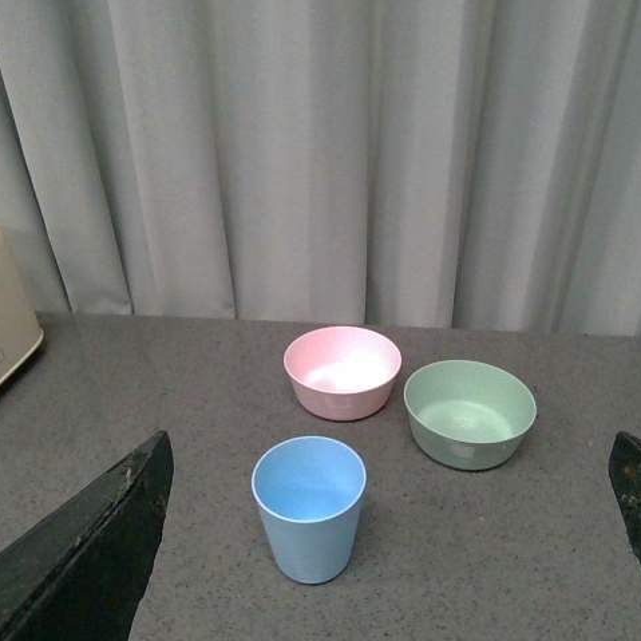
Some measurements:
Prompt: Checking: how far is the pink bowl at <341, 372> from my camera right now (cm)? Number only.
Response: 60.0

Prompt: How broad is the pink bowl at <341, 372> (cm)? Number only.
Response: 11.3

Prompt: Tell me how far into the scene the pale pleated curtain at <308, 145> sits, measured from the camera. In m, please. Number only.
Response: 0.567

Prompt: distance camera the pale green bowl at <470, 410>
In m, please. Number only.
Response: 0.540

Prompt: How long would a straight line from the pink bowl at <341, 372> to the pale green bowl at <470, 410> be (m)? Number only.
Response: 0.146

